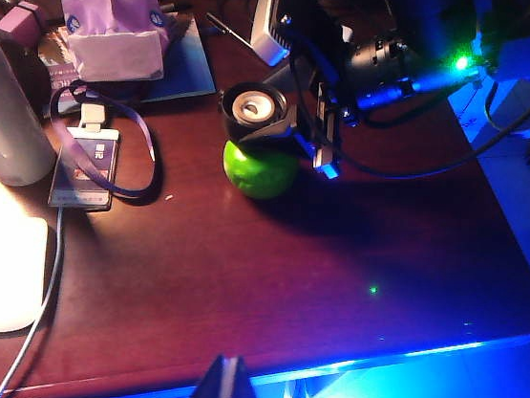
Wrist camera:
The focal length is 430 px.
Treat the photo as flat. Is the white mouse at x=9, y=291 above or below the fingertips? above
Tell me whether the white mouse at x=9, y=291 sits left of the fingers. yep
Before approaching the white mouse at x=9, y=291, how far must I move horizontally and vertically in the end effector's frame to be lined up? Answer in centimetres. 23.2 to the left, 19.5 down
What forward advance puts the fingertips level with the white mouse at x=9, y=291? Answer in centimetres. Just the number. 23.7
